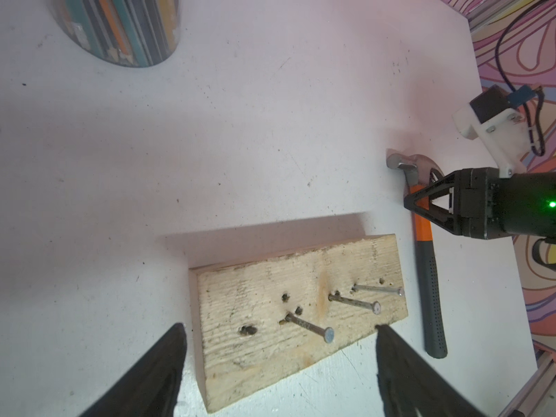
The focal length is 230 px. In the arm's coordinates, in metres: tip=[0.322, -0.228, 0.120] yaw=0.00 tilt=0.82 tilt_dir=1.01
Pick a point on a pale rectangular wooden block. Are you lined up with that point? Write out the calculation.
Pale rectangular wooden block: pixel (250, 288)
Where the gripper would land if lowered straight down: (226, 306)
Error right in the picture ≈ 0.016 m
Error up in the picture ≈ 0.010 m
Picture right, in the arm's axes = (cos(yaw), sin(yaw)) = (cos(0.00), sin(0.00)) = (1.000, 0.000)
Picture up, in the arm's axes = (-sin(yaw), cos(yaw)) = (0.000, 1.000)
Move = error right * picture right + error up * picture up = 0.016 * (1.000, 0.000) + 0.010 * (0.000, 1.000) = (0.016, 0.010) m
New position = tip + move = (0.322, -0.228) + (0.016, 0.010) = (0.338, -0.218) m
Length of the move = sqrt(0.016^2 + 0.010^2) = 0.019 m
Lined up (within 0.02 m)? 0.019 < 0.02, so yes
